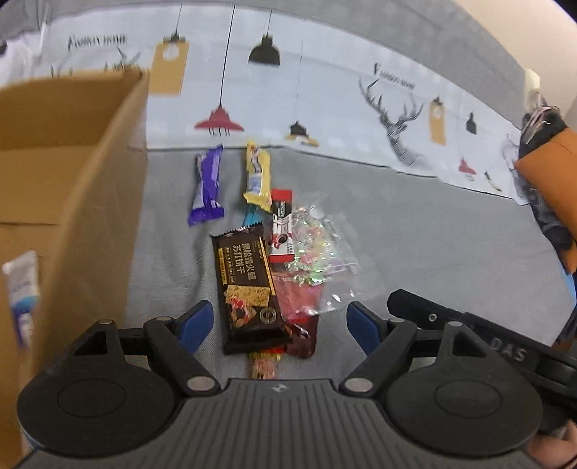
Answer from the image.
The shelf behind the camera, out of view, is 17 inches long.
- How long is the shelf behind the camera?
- 17 inches
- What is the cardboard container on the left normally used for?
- It is used for storing or shipping things.
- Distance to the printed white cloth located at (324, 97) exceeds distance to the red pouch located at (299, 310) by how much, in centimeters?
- The front-to-back separation from the red pouch located at (299, 310) back to the printed white cloth located at (324, 97) is 20.8cm.
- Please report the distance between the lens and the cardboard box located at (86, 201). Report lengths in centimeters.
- The estimated depth of the cardboard box located at (86, 201) from the camera is 11.7cm.
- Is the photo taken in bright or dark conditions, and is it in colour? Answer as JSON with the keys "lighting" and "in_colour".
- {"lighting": "bright", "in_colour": true}
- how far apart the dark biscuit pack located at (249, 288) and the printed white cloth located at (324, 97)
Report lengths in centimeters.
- The real-world distance between the dark biscuit pack located at (249, 288) and the printed white cloth located at (324, 97) is approximately 39.8cm.
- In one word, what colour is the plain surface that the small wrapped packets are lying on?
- Grey
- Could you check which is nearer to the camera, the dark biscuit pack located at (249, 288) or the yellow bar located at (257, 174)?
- Of the dark biscuit pack located at (249, 288) and the yellow bar located at (257, 174), the one in front from the camera's view is the dark biscuit pack.
